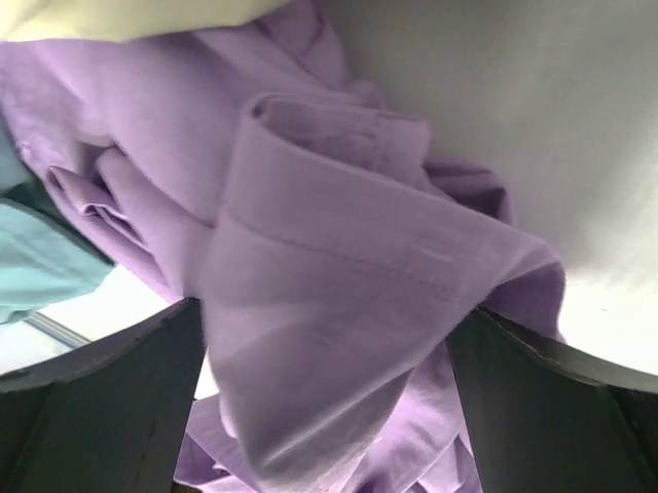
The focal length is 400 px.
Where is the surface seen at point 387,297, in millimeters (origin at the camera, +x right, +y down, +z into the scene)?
(15, 12, 106)

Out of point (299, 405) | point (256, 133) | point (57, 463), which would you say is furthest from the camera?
point (299, 405)

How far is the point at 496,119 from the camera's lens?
0.360 ft

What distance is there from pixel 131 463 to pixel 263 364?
39 millimetres

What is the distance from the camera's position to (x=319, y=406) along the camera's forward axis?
111 mm

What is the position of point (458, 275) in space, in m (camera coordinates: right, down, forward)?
(0.033, 0.006, 0.102)

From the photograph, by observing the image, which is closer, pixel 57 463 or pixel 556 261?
pixel 57 463

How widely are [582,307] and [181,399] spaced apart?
13.7cm

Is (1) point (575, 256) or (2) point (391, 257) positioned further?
(1) point (575, 256)

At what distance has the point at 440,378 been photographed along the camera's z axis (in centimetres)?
14.8

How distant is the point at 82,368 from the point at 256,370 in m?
0.047

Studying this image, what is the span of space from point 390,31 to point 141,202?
0.102 metres

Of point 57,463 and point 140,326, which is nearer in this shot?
point 57,463

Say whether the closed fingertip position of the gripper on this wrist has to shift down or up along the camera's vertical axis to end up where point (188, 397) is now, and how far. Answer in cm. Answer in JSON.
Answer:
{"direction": "down", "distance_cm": 2.9}

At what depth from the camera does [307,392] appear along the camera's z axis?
0.111 metres

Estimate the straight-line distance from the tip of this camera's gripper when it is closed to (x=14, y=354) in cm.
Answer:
80.5

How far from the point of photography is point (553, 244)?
127 millimetres

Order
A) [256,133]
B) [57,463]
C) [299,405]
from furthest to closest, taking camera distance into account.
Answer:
[299,405], [256,133], [57,463]

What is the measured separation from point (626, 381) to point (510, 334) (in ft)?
0.110

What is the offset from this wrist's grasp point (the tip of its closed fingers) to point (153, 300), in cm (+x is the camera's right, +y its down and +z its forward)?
(-14.4, 2.2, 17.9)

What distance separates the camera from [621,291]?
0.127 m

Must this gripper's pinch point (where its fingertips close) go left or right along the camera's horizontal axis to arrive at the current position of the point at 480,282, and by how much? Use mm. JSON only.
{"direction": "right", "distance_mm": 40}

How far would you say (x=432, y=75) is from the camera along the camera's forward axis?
4.33 inches

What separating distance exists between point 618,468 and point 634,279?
0.082 metres

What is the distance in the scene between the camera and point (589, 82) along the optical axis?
3.71 inches

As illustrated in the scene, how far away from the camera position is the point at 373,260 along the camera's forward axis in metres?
0.101

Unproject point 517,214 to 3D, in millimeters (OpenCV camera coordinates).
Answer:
(59, -12, 126)
